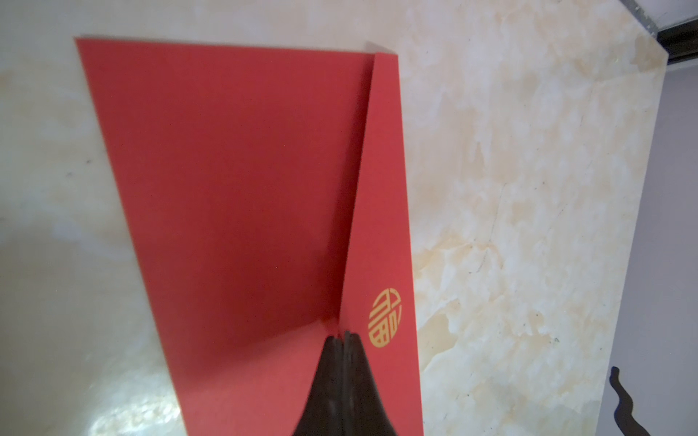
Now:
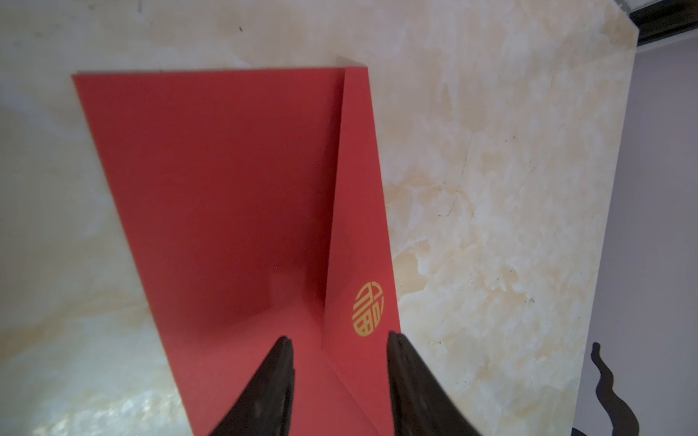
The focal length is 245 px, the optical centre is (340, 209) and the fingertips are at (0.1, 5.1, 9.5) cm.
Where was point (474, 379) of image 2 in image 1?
[500, 425]
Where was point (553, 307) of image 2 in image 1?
[576, 342]
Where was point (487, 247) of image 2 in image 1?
[515, 296]
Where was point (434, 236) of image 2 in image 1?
[464, 294]
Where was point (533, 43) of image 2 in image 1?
[565, 87]
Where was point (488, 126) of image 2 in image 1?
[519, 177]
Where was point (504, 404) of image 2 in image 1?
out of view
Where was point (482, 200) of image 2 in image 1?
[511, 250]
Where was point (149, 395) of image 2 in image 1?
out of view
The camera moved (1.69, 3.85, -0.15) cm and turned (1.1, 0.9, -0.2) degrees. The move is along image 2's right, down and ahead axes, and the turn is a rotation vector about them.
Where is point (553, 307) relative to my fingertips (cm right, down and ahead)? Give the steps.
Match in image 1: (576, 342)
Lens distortion: small
Without the rotation = (576, 342) rotated by (-1.1, -0.9, 0.2) degrees = (571, 347)
Disparity in y = 347 − 307 = 40 px
Pixels from centre = 347 − 209 = 138 px
Depth = (focal length × move down − pixels from centre × move ahead) ÷ disparity = (245 × 3.85 − 138 × (-0.15)) ÷ 40 = (943.25 − (-20.7)) ÷ 40 = 963.95 ÷ 40 = 24.1 cm
Right of the camera ≈ 21.1 cm
Down from the camera ≈ 9.0 cm
From the fingertips = (right, down, depth) − fingertips = (21.1, 9.0, 24.1) − (0.1, 5.1, 9.5) = (21.0, 3.9, 14.6) cm
Between the fingers? no
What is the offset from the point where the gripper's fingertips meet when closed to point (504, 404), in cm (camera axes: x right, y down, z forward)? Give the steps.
Match in image 1: out of view, so can't triangulate
Depth ≈ 22.3 cm
Right of the camera ≈ 15.0 cm
Down from the camera ≈ 16.6 cm
From the fingertips = (right, down, depth) − fingertips = (15.0, 16.6, 22.3) − (0.1, 5.1, 9.5) = (14.9, 11.5, 12.8) cm
Between the fingers? no
